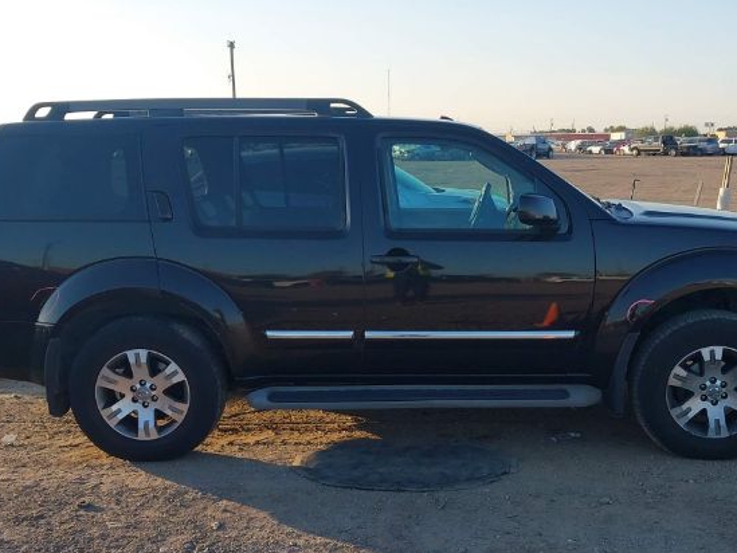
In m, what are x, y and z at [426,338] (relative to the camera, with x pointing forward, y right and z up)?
(5.21, 0.33, -0.36)

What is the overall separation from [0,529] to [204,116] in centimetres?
258

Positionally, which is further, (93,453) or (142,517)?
(93,453)

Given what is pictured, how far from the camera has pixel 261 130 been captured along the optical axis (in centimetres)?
532

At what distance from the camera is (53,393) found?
17.2 ft

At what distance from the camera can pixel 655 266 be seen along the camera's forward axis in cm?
516

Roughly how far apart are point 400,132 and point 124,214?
165 centimetres

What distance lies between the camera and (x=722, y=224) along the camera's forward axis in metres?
5.32

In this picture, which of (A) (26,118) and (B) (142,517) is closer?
(B) (142,517)

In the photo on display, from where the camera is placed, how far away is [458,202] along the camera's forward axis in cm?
535

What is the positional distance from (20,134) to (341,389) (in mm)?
2350

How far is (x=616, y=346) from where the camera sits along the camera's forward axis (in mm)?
5196

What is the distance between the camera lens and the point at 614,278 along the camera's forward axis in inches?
204

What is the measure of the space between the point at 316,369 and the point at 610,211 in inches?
78.6

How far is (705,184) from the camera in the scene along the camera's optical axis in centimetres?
3161

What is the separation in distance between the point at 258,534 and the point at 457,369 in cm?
157

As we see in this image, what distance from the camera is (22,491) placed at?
489 centimetres

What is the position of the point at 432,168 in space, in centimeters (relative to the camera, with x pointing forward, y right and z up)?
(541, 38, 63)

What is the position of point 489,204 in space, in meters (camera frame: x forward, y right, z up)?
(5.30, 0.70, 0.41)

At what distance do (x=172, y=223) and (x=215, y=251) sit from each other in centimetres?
29
